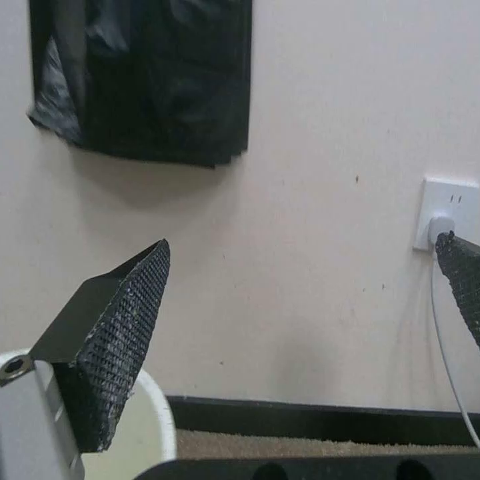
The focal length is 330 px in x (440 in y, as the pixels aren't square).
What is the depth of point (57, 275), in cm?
54.0
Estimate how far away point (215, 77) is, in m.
0.430
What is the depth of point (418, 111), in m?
0.487
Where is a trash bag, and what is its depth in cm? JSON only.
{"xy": [141, 79], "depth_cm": 39.2}
